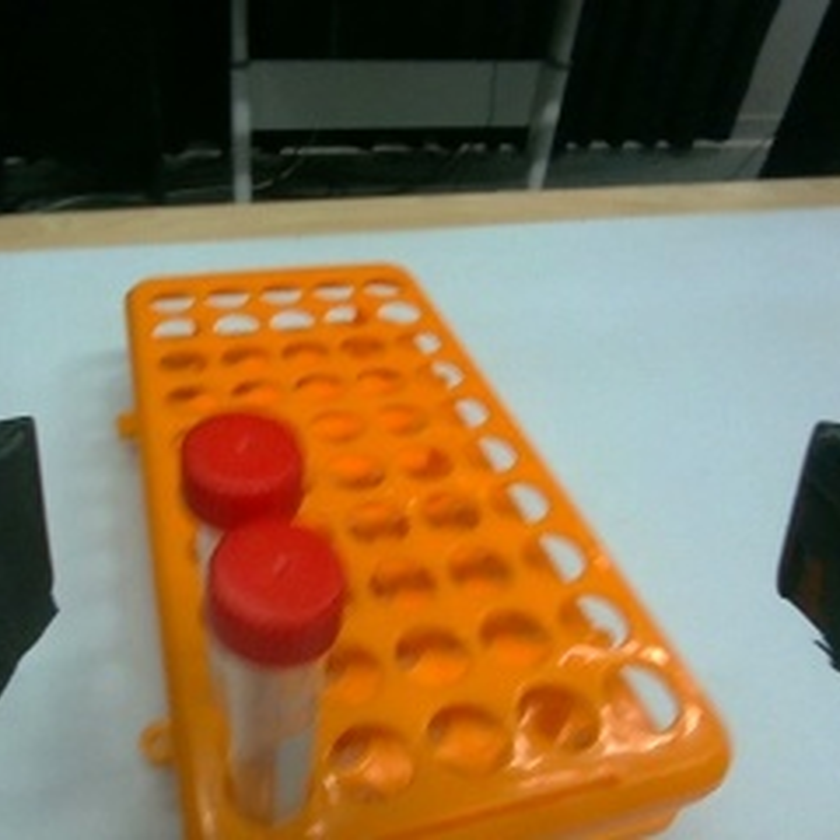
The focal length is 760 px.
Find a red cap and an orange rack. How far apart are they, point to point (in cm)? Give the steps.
Red cap: pixel (274, 596), depth ≈ 10.1 cm
Orange rack: pixel (519, 726), depth ≈ 17.3 cm
Gap across the image ≈ 6.8 cm
Depth gap = 17.3 − 10.1 = 7.2 cm
Distance = √(gap across the image² + depth gap²) = √(6.8² + 7.2²) = 9.9 cm
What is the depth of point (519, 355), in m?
0.382
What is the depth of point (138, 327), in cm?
29.1
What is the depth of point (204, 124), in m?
2.041
